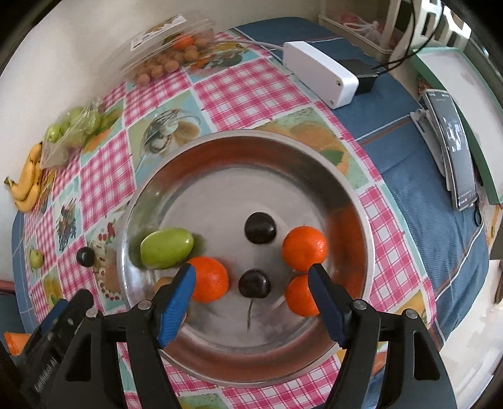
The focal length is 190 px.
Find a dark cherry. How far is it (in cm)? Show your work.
Location: (259, 226)
Edge pixels: (244, 228), (275, 228)
Span in the image = 275 - 244 = 31 px
True span ~ 2.6 cm
Depth = focal length * true span / span in the image = 190 * 2.6 / 31 = 15.9 cm
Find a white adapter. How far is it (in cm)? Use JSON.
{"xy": [329, 80], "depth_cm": 16.7}
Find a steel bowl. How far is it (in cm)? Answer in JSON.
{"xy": [207, 188], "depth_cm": 19.0}
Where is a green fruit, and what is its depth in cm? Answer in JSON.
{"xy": [163, 249], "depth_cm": 15.3}
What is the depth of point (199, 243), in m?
0.182
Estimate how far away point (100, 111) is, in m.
0.241
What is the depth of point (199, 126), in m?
0.213
